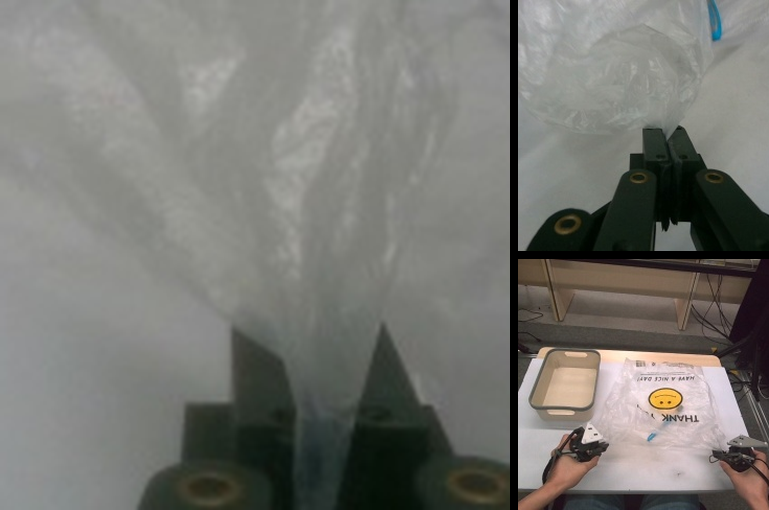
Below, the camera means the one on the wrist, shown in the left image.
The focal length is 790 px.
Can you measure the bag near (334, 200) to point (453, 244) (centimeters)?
3.9
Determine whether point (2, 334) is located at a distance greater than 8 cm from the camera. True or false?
True.
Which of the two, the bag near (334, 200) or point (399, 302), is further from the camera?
point (399, 302)
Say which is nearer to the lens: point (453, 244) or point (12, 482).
point (12, 482)
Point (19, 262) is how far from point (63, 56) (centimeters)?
5.0
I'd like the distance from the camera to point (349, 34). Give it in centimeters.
16.0
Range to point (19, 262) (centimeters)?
16.3
